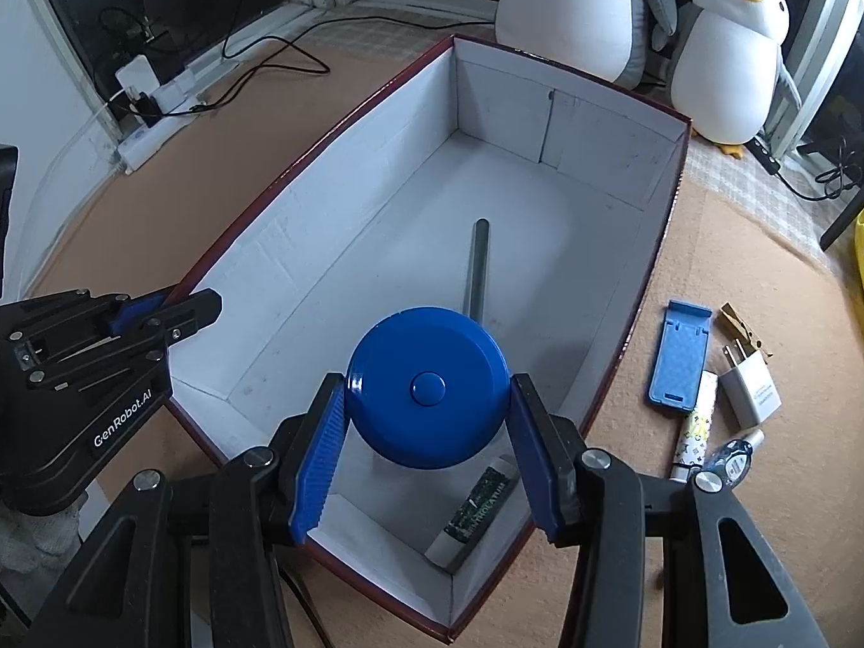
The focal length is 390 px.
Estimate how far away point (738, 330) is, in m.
0.223
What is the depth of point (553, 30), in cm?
32.0
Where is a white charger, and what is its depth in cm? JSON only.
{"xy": [750, 389], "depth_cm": 19.0}
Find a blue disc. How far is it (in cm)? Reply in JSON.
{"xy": [425, 378], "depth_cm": 11.1}
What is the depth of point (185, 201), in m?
0.336
